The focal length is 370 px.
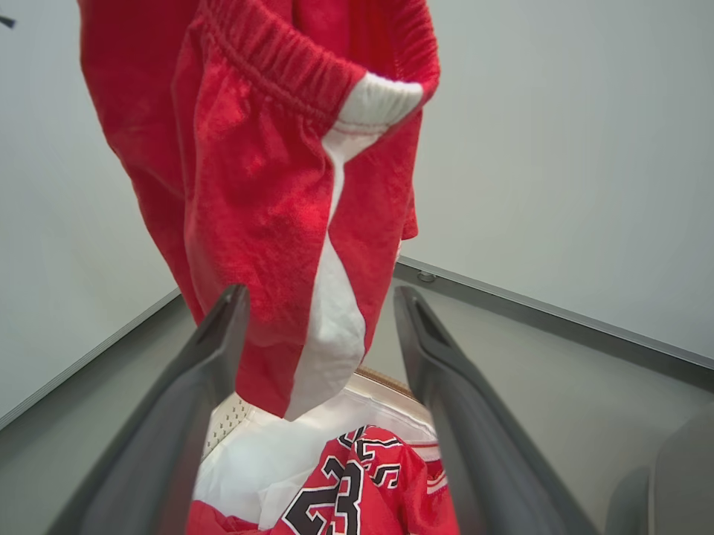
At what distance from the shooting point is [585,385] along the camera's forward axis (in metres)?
0.63

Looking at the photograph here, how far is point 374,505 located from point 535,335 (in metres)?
0.50

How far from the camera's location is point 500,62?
502mm

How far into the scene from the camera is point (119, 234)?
1.681ft

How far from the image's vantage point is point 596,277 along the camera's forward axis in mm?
608

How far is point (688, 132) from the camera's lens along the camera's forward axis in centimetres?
46.1

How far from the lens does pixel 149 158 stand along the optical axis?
0.419 feet

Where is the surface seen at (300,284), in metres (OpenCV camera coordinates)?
(-0.020, 0.006, 0.125)

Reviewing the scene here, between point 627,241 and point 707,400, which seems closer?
point 627,241

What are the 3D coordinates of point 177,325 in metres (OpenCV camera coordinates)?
(-0.357, 0.118, 0.690)

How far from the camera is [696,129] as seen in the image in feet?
1.50

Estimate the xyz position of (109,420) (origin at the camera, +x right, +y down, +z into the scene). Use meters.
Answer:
(-0.393, 0.246, 0.532)

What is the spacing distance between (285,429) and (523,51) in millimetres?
580

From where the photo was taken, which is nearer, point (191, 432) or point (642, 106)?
point (191, 432)

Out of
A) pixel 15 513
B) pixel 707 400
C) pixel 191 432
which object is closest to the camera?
pixel 191 432

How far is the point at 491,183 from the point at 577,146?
120mm

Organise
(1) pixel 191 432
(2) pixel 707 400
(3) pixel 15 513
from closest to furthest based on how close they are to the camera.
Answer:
(1) pixel 191 432 → (3) pixel 15 513 → (2) pixel 707 400

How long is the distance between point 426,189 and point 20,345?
2.168 ft

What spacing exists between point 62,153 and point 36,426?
445mm

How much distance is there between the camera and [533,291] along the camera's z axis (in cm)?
66.9

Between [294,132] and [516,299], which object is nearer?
[294,132]

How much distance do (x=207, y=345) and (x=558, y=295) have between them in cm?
68.2

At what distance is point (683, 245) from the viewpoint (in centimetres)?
53.0
